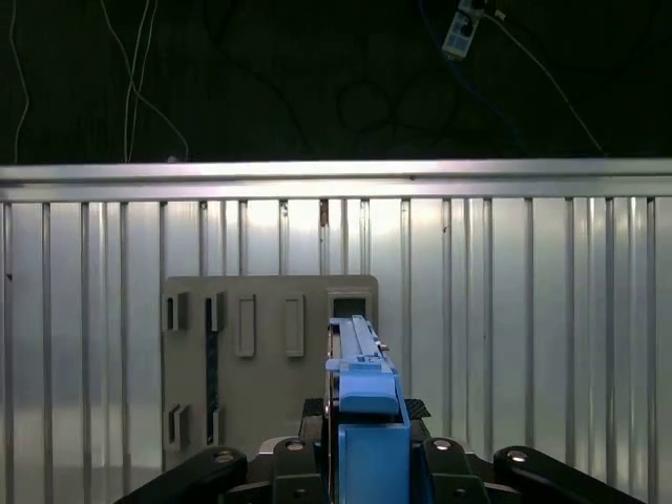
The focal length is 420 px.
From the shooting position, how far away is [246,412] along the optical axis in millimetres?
404

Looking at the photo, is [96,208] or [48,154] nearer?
[96,208]

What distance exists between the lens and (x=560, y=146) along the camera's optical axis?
122.8 centimetres

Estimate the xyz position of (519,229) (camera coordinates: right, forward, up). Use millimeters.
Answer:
(182, 407, 27)

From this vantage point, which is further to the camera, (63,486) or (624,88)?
(624,88)

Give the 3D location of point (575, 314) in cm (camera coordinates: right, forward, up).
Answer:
(23.8, 40.5, -5.7)

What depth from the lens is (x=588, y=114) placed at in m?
1.225

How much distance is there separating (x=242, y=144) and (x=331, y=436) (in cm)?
123.0

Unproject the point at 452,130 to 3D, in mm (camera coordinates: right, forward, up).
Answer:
(352, 1235, 375)

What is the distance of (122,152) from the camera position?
4.189 ft

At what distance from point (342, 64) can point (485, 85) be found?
429 millimetres

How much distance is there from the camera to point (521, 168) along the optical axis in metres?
0.404

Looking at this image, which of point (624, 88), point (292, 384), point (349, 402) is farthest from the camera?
point (624, 88)

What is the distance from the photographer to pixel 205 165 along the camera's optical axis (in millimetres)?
412

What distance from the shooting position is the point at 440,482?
9.4cm

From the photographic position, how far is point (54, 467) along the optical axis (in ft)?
1.362

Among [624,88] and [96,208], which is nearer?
[96,208]

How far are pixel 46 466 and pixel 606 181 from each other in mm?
627

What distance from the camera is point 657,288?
40.4 centimetres

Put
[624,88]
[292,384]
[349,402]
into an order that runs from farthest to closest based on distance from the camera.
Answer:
1. [624,88]
2. [292,384]
3. [349,402]

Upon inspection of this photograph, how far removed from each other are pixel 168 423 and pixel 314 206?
0.245m

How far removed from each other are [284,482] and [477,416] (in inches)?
14.40

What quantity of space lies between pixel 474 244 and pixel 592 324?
0.141 meters
